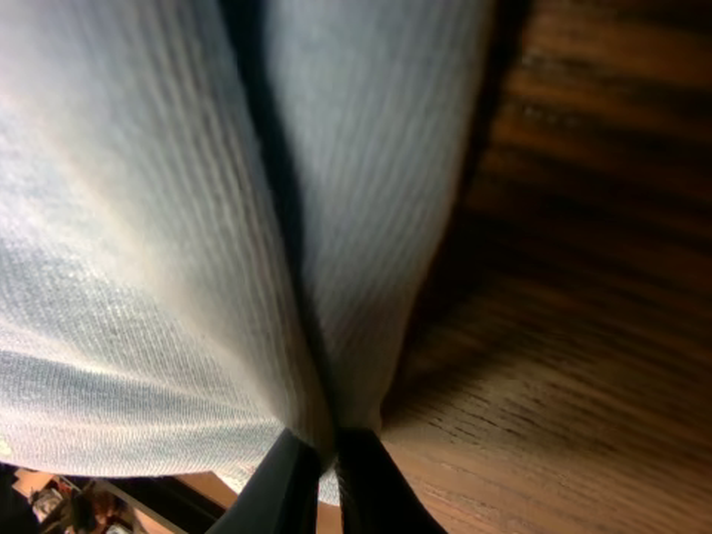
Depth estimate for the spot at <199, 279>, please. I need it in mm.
approximately 64 millimeters
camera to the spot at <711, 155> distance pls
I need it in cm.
approximately 3.7 centimeters
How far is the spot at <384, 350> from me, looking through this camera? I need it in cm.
approximately 7.0 centimeters
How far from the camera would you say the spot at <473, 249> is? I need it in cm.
approximately 5.4 centimeters
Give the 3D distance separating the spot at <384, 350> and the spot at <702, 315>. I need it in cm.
approximately 3.8 centimeters
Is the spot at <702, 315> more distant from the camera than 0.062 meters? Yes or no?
no
